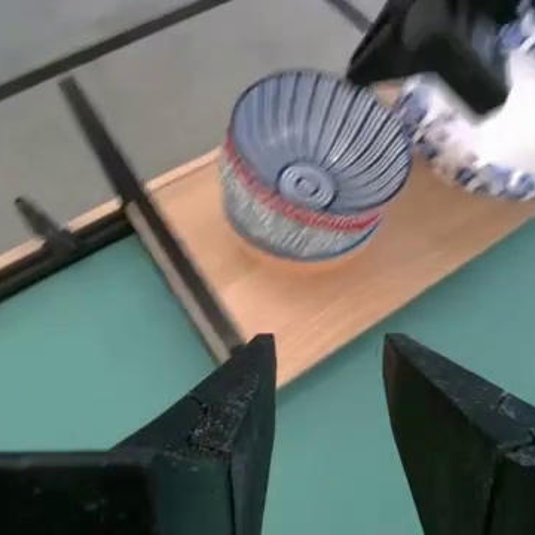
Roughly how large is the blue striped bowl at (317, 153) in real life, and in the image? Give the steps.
Actual span ≈ 12.6 cm
Edges: (289, 259), (337, 77)
Apparent span = √((337 - 289)² + (259 - 77)²) = 188 px
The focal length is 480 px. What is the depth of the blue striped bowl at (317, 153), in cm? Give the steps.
Depth = focal length · actual span / apparent span = 480 · 12.6 / 188 = 32.2 cm
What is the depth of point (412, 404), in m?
0.087
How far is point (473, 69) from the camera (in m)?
0.213
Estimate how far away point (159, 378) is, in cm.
38.4
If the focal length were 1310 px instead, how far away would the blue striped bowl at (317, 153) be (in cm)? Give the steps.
Depth = focal length · actual span / apparent span = 1310 · 12.6 / 188 = 87.8 cm
